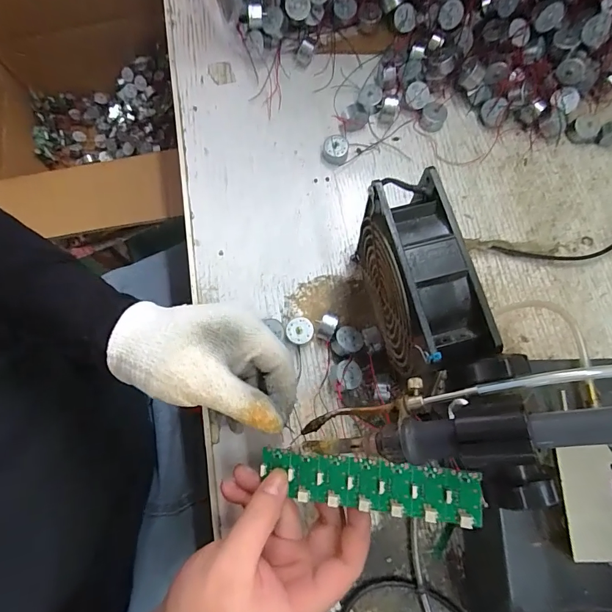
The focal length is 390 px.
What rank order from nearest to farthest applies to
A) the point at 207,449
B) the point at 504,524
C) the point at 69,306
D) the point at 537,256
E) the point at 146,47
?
the point at 504,524 → the point at 69,306 → the point at 207,449 → the point at 537,256 → the point at 146,47

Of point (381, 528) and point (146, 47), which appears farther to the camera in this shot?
point (146, 47)

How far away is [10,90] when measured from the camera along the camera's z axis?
682mm

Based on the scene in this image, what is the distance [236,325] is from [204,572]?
0.468ft

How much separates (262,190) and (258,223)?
0.034m

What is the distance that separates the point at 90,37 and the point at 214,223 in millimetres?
531

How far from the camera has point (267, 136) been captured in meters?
0.384

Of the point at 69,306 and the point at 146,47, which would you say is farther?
the point at 146,47

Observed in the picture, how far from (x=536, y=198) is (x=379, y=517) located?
31.4 centimetres

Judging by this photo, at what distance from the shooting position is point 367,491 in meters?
0.244

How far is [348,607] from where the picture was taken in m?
0.282

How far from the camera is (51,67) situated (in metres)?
0.673

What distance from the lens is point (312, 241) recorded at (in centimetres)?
35.8

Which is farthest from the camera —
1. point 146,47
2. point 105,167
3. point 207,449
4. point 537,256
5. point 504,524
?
point 146,47

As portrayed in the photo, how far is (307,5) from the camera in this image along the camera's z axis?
14.56 inches

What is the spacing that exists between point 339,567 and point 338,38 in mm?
456

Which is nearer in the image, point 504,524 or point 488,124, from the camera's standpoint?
point 504,524

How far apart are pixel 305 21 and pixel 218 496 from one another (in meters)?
0.439

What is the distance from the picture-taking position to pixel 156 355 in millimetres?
236

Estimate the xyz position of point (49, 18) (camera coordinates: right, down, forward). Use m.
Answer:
(-0.401, -0.450, 0.603)

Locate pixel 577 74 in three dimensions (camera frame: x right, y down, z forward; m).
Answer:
(0.241, -0.206, 0.342)

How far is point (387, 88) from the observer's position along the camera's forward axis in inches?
14.96

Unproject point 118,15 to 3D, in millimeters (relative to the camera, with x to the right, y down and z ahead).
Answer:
(-295, -458, 607)
